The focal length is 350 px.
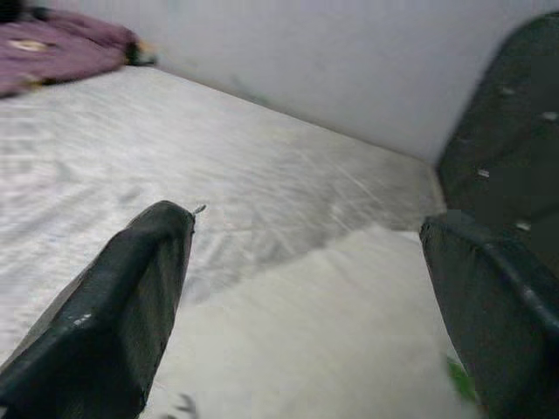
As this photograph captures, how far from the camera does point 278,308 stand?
1.279ft

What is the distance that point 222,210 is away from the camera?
75.2 cm

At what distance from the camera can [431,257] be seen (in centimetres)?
10.1

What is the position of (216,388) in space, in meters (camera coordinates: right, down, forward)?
(-0.055, 0.153, 0.295)

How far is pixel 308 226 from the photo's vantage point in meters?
0.786

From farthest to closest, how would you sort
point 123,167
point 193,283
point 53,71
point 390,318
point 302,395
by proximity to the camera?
point 53,71 > point 123,167 > point 193,283 > point 390,318 > point 302,395

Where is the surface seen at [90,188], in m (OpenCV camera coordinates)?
(-0.382, -0.035, 0.701)

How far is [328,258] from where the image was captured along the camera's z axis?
0.512 m

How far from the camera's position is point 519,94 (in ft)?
2.769

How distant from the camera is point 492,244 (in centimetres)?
7.4

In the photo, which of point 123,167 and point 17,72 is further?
point 17,72

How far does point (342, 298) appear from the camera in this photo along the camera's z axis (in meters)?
0.412

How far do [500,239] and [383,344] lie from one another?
1.027 ft

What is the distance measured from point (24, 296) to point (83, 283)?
0.534 metres

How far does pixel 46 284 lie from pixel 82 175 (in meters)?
0.298

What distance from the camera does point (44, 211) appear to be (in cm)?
61.8

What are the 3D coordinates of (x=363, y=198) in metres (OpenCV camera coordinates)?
(0.221, -0.021, 0.954)

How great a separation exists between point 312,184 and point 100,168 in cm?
51.0

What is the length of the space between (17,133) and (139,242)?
0.946 meters

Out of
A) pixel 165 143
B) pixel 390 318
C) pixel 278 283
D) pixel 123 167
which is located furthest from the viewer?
pixel 165 143

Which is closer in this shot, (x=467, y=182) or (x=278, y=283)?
(x=278, y=283)

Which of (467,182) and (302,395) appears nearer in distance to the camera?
(302,395)

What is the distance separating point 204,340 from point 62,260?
33.4cm
